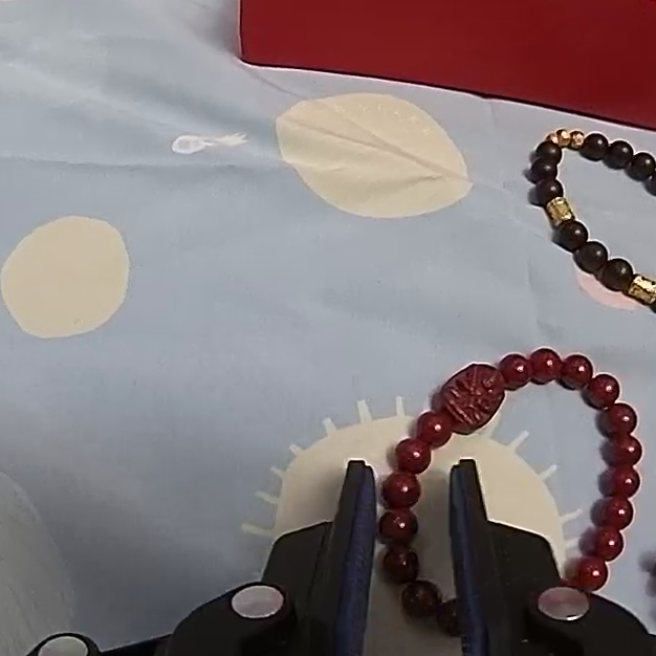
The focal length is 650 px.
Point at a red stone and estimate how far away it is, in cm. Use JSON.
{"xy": [471, 398], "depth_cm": 13.6}
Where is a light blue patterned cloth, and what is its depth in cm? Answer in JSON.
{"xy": [11, 304], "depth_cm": 13.1}
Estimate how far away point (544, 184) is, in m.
0.171
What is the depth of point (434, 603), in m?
0.114
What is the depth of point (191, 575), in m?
0.110
